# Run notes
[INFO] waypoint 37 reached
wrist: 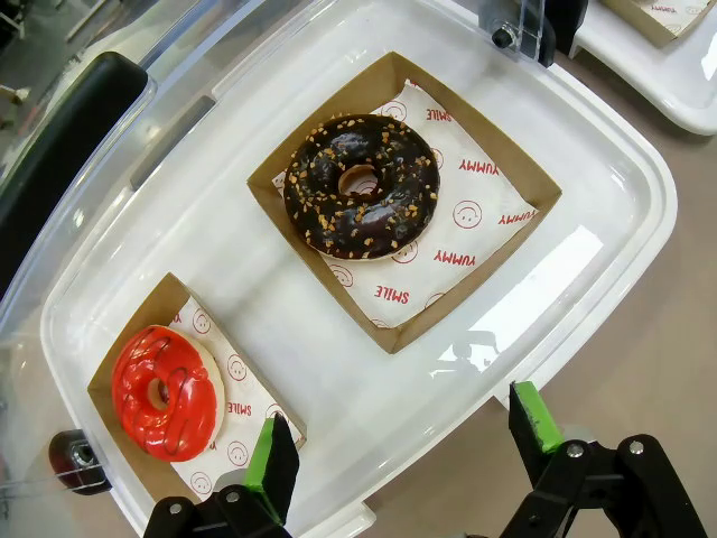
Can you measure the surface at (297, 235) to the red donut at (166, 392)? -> 137 mm
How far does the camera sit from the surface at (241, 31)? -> 271 mm
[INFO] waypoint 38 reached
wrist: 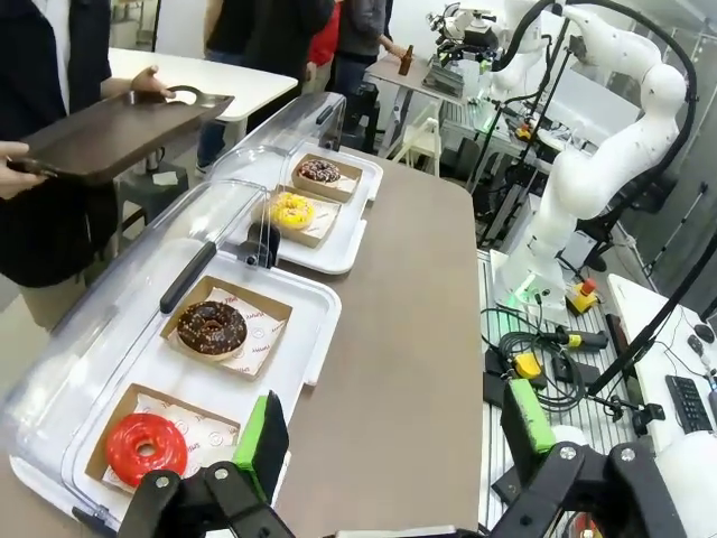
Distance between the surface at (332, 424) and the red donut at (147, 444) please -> 227 mm
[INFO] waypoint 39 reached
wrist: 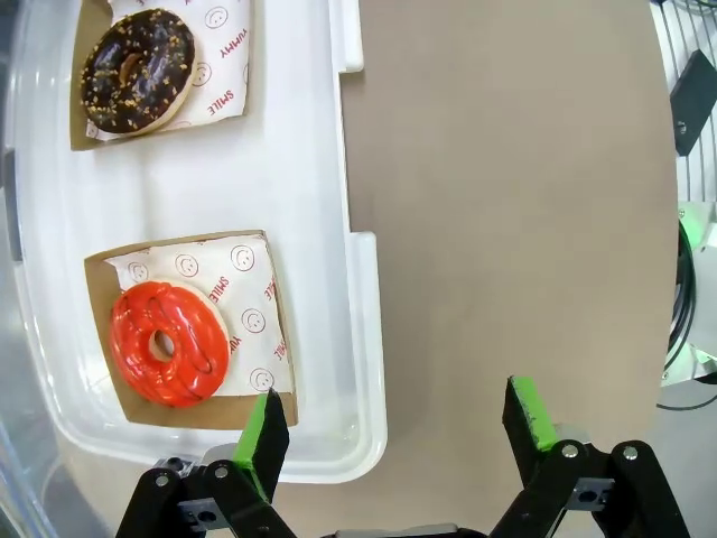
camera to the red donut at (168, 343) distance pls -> 257 mm
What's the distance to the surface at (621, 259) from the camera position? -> 258 mm
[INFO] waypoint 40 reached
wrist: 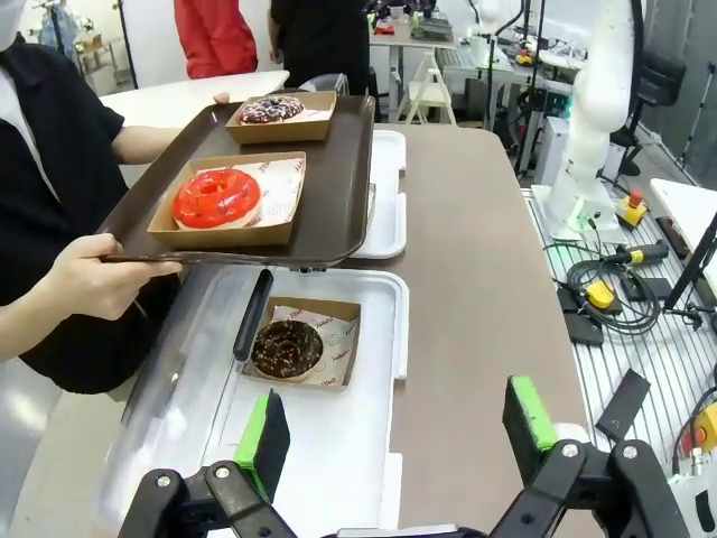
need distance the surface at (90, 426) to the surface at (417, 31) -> 2534 mm
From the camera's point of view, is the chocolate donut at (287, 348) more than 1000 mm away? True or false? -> false
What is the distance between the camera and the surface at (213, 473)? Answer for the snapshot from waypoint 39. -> 98 mm
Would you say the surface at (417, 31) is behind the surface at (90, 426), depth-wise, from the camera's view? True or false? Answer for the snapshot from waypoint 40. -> true
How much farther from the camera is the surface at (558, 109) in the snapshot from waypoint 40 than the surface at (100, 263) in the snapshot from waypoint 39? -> 2019 mm
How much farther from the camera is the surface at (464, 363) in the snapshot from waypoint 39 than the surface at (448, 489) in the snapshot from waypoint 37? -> 53 mm
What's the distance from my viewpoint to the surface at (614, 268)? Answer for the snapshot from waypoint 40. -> 823 mm
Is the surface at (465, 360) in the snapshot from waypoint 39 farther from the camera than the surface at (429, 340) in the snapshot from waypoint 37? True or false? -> true
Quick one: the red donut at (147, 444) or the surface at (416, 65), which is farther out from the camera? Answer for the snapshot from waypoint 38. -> the surface at (416, 65)
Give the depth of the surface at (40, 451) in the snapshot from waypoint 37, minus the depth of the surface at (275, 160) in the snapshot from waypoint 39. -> 55 mm
